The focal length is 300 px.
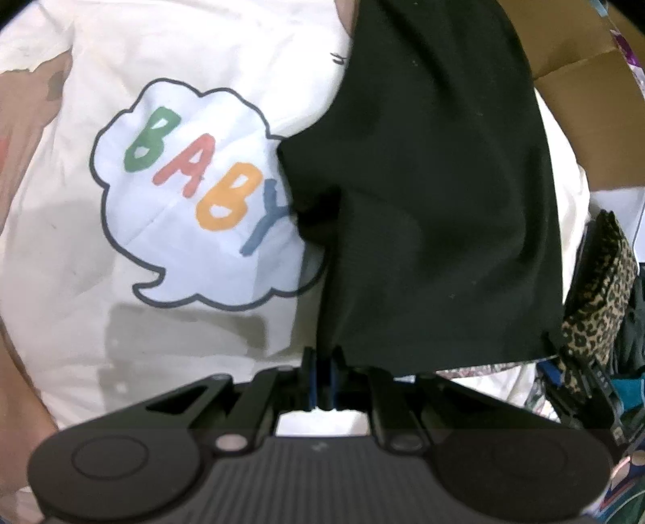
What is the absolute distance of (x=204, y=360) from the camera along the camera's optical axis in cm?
16.3

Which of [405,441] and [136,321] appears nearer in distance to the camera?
[405,441]

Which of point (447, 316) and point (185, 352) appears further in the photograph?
point (447, 316)

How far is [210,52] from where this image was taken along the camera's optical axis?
0.146 metres

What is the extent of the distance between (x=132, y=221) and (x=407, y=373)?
0.682 ft

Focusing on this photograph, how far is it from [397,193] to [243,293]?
125 mm

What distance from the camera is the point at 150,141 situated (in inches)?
5.40

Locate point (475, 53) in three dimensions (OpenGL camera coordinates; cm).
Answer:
(17.0, 24.9, -22.1)

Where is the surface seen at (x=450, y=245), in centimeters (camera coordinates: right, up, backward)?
(9.9, 2.7, -21.1)

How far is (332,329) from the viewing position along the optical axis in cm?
16.4

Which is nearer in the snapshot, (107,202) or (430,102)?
(107,202)

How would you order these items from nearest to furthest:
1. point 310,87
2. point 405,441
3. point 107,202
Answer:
point 405,441, point 107,202, point 310,87

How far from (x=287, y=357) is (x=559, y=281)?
1.203 ft

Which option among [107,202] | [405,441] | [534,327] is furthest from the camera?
[534,327]

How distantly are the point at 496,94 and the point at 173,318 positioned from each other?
36.6cm

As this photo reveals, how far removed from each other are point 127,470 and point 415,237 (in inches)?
8.07

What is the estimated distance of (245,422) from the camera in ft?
0.235

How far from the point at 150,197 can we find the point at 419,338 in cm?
20.4

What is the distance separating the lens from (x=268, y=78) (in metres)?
0.165

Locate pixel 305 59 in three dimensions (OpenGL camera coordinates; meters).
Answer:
(-0.011, 0.163, -0.175)

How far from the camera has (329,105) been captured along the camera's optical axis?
18.5 centimetres

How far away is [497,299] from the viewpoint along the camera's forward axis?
247 millimetres

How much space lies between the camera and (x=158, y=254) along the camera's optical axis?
0.482 feet
